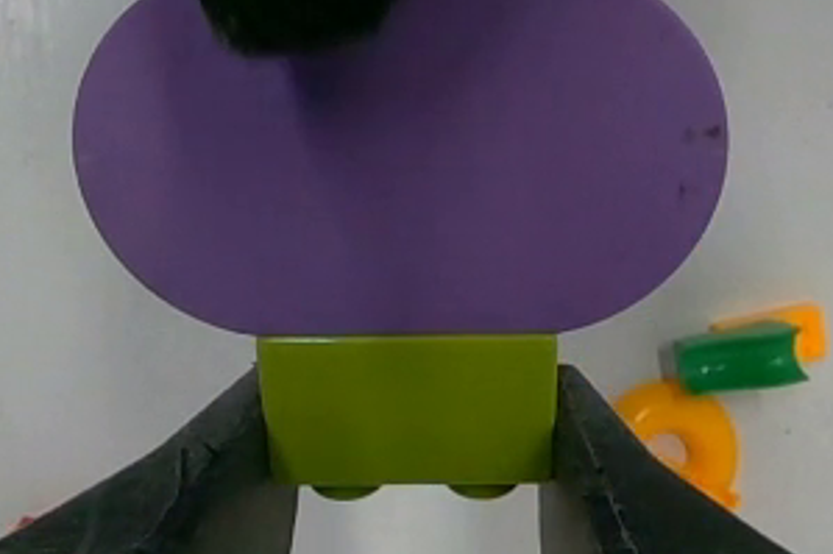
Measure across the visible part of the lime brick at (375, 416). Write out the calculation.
Real size ≈ 3.2 cm
Edge pixels: (266, 416), (553, 416)
Size in pixels = 553 − 266 = 287 px
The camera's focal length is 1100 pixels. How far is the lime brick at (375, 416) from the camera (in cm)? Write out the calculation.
Depth = focal length × real size / size in pixels = 1100 × 3.2 / 287 = 12.3 cm
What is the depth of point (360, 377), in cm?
12.1
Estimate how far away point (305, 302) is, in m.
0.112
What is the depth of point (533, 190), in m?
0.106
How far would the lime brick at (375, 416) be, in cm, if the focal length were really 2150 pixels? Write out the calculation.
Depth = focal length × real size / size in pixels = 2150 × 3.2 / 287 = 24.0 cm
